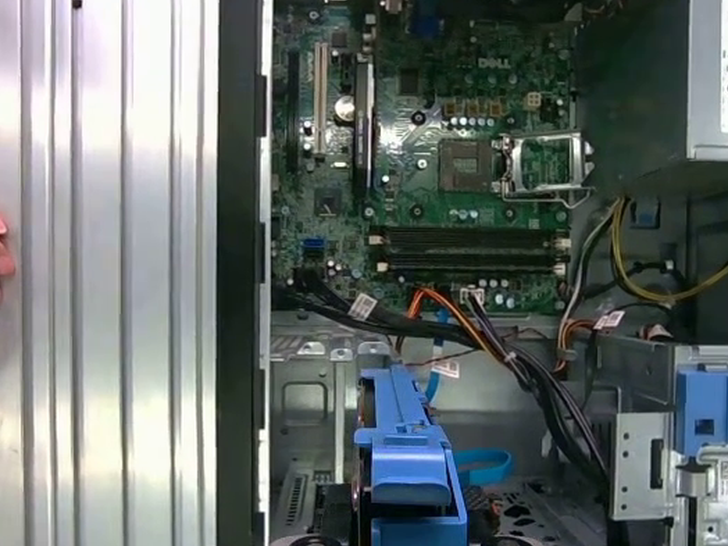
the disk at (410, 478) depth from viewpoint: 12 centimeters
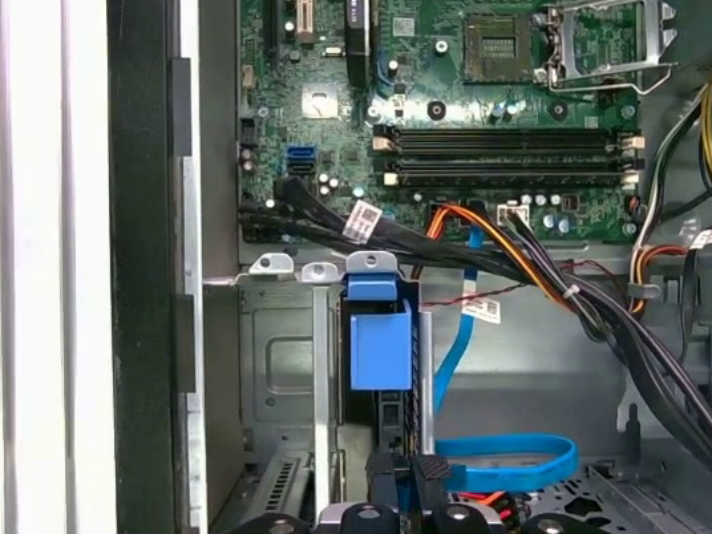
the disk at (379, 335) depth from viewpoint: 18 centimeters
